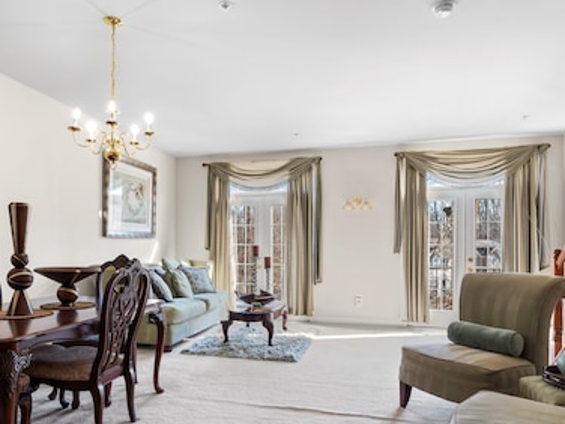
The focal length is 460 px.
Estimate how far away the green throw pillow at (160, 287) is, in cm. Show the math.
Edge pixels: (150, 270), (169, 302)
True size ≈ 41.5 cm
Size in pixels = √((169 − 150)² + (302 − 270)²) = 37 px
Depth = focal length × true size ÷ size in pixels = 460 × 41.5 ÷ 37 = 515.9 cm
